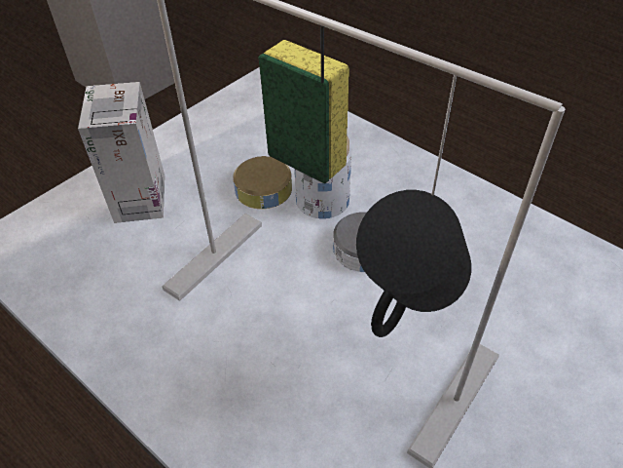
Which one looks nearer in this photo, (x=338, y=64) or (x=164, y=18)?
(x=338, y=64)

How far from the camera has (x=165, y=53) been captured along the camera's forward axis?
245.9cm

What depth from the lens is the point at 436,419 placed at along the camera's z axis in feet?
2.048

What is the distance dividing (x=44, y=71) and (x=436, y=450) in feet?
8.548

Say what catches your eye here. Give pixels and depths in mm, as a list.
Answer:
- sponge (305, 109): 502 mm
- can (262, 182): 845 mm
- box (123, 151): 755 mm
- mug (413, 254): 463 mm

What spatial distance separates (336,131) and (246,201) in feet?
1.160

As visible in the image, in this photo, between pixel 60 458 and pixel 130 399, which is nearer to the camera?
pixel 130 399

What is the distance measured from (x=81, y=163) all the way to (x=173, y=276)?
164.8cm

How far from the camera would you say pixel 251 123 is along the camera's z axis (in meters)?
0.996

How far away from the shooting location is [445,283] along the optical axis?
46.0 cm

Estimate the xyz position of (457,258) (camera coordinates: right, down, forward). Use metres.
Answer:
(0.113, 0.019, 0.451)

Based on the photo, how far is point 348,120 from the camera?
0.999 m

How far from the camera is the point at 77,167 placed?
221.5 centimetres

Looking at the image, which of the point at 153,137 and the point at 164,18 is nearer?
the point at 164,18

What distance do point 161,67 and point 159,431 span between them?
2102 mm

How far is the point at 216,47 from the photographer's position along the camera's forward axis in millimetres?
2777

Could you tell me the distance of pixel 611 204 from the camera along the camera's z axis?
6.701 ft

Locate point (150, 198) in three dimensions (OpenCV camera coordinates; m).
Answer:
(-0.221, -0.049, 0.818)
